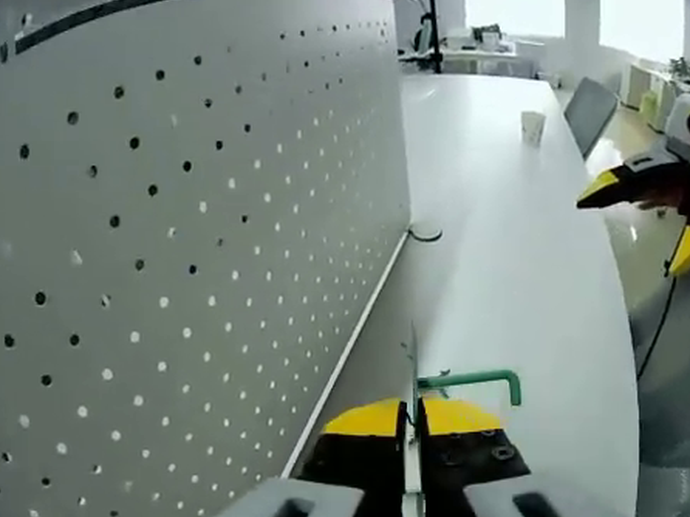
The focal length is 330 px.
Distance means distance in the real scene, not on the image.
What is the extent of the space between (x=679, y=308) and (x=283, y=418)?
438 mm

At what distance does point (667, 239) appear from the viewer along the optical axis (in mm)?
1246

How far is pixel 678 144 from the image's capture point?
6.64 inches

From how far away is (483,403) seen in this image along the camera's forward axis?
0.969ft

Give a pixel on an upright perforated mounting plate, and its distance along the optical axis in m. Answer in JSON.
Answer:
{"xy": [167, 256], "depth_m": 0.156}

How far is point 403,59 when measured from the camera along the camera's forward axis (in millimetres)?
1788

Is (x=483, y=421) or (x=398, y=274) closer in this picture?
(x=483, y=421)

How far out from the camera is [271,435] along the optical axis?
257 millimetres

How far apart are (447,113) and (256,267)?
40.74 inches

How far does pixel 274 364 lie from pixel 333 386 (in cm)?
12.1

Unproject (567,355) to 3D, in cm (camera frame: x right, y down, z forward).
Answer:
(25.2, 11.7, 30.4)

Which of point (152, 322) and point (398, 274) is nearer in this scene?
point (152, 322)

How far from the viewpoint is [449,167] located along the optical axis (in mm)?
697

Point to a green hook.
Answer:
[466, 381]

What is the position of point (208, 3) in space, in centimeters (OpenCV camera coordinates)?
(-8.5, -13.7, 12.9)

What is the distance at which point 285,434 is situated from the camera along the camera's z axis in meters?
0.277

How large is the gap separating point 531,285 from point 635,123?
14.451ft

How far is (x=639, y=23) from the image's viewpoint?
234.5 cm

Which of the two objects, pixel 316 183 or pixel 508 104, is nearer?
pixel 316 183
